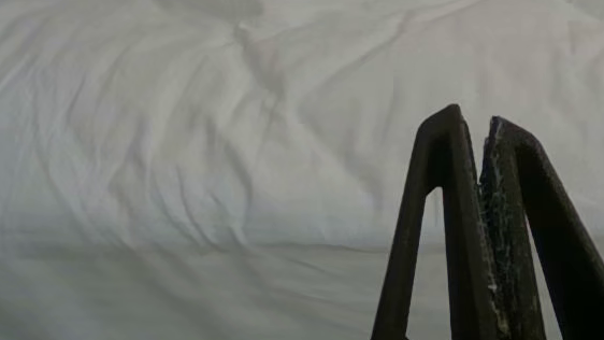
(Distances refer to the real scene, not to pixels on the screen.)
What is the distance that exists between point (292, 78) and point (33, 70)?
157 millimetres

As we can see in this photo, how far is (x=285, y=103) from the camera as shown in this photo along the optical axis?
0.410 metres

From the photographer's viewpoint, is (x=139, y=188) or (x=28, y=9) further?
(x=28, y=9)

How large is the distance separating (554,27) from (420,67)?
9.9cm

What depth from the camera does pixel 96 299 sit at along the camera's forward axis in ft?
1.417

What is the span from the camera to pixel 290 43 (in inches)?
17.45

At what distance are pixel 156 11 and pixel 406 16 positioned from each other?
0.168m

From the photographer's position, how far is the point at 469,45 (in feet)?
1.371

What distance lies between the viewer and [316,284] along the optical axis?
1.304ft

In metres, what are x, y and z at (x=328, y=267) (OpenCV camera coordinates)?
(0.015, 0.054, 0.390)

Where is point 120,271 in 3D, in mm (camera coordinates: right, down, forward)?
(-99, 57, 416)

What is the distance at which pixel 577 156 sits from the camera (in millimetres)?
361

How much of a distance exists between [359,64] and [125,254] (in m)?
0.170

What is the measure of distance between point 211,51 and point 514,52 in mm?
187

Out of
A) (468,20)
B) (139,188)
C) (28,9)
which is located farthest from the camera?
(28,9)

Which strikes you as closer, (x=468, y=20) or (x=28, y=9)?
(x=468, y=20)

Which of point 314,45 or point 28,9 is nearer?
point 314,45

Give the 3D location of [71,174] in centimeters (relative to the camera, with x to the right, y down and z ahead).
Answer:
(-12.4, 0.3, 41.4)

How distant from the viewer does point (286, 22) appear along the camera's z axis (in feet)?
1.529

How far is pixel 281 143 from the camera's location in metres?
0.397

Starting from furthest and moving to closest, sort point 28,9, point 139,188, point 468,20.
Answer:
1. point 28,9
2. point 468,20
3. point 139,188

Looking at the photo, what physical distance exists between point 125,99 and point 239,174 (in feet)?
0.291

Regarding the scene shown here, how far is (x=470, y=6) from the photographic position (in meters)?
0.460
